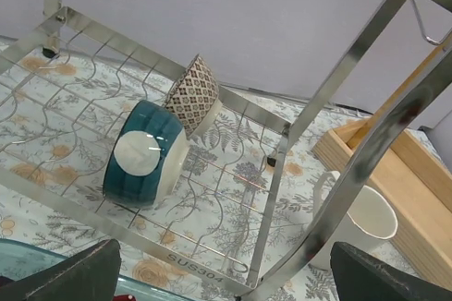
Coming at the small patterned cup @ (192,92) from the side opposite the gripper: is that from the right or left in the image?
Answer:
Left.
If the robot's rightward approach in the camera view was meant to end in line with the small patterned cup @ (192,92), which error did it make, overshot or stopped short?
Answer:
Overshot.
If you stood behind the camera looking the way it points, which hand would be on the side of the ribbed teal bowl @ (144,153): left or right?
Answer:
Left.
